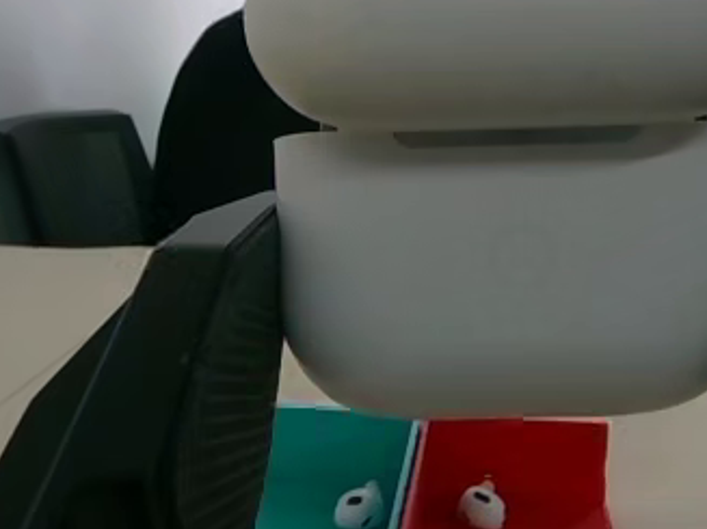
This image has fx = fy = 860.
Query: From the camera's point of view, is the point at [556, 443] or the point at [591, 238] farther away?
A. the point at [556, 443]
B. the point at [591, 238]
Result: A
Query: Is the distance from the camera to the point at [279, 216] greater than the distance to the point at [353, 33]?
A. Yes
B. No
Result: A
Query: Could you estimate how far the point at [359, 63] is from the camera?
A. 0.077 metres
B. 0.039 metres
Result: A
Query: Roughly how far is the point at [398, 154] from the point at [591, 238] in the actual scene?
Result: 0.021 metres
